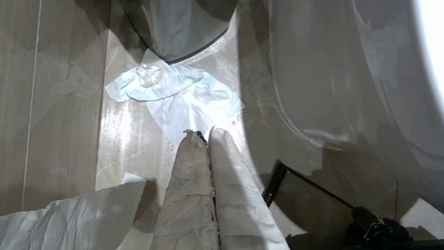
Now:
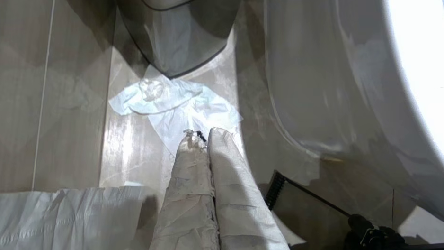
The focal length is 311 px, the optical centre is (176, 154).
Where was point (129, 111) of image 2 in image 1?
[126, 98]
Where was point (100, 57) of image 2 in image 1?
[95, 40]
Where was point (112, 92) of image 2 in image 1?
[108, 77]
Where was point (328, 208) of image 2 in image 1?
[330, 199]
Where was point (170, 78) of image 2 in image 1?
[169, 62]
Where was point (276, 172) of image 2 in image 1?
[278, 162]
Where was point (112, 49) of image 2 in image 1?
[108, 32]
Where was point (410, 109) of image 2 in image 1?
[434, 105]
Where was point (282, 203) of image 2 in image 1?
[284, 193]
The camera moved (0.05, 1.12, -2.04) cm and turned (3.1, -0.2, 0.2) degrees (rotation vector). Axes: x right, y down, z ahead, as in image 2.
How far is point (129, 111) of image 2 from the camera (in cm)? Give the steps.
Same point in image 1: (126, 98)
Lens distortion: small
Without the rotation = (126, 98) rotated by (-3.1, 0.2, -0.2) degrees = (127, 115)
Parallax in y = 115 - 111 = 4 px, too small to triangulate
Depth: about 64.9 cm
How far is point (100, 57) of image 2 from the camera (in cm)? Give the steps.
Same point in image 1: (95, 40)
Lens distortion: small
Without the rotation = (95, 40) rotated by (-3.1, 0.2, -0.2) degrees = (97, 59)
Parallax in x = 97 - 100 = -3 px, too small to triangulate
Depth: about 59.6 cm
